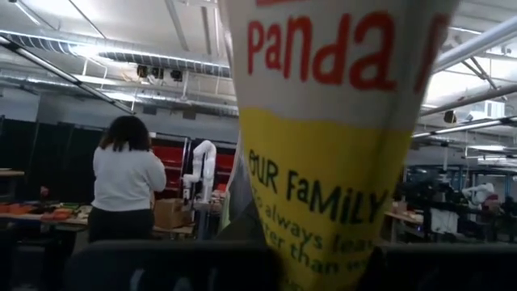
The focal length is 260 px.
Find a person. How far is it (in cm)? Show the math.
Location: (125, 182)
Opposite edges: (95, 177), (165, 183)
Size in pixels = √((165 - 95)² + (183 - 177)²) = 70 px
True size ≈ 50.8 cm
Depth = focal length × true size / size in pixels = 260 × 50.8 / 70 = 188.7 cm
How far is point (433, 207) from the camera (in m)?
3.595
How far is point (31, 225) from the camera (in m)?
2.468
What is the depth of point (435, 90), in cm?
402.2
